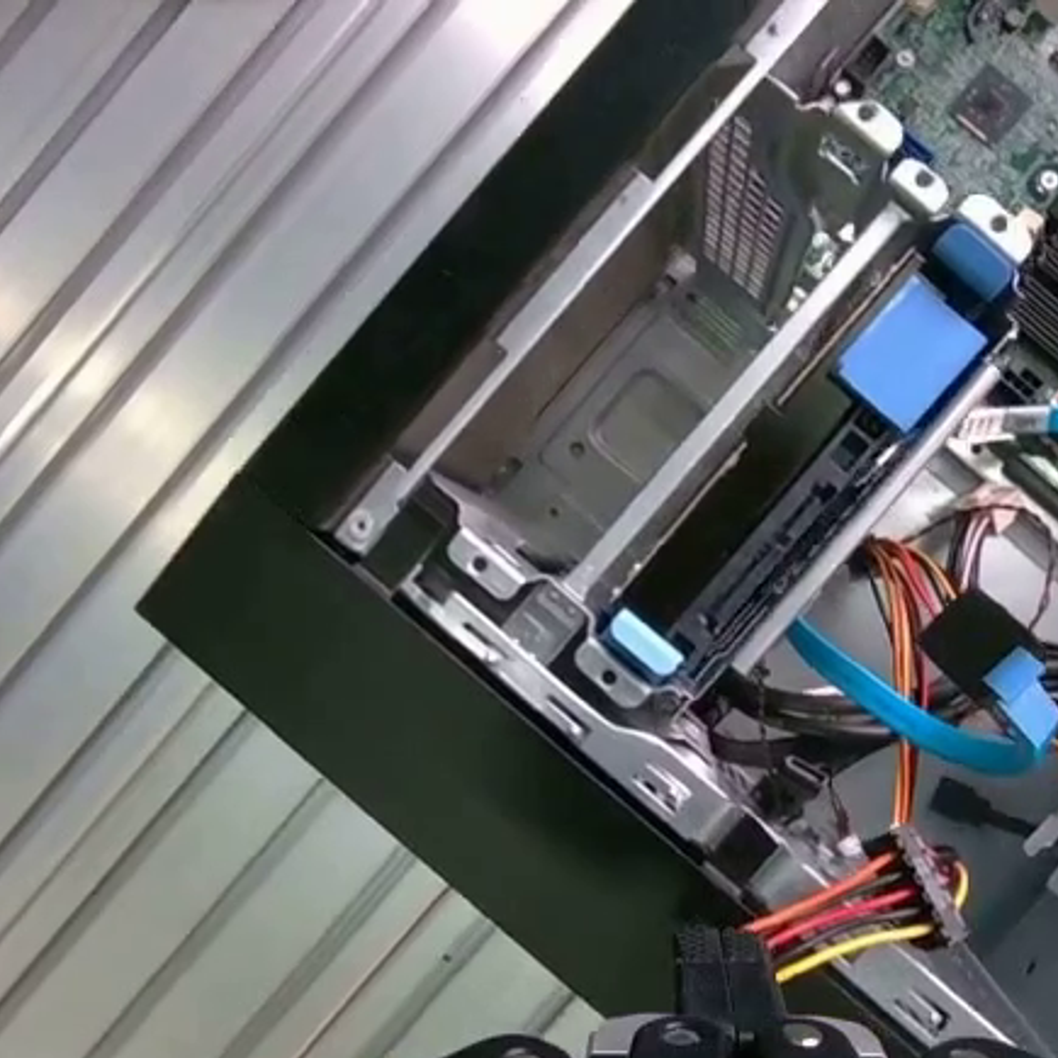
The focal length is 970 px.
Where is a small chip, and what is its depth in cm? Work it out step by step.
Location: (993, 103)
Edges: (971, 130), (1011, 81)
Size in pixels = √((1011 - 971)² + (130 - 81)²) = 63 px
Physical size ≈ 2.2 cm
Depth = focal length · physical size / size in pixels = 970 · 2.2 / 63 = 33.9 cm
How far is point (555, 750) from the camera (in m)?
0.19
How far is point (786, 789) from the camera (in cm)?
28.9
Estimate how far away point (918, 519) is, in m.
0.35
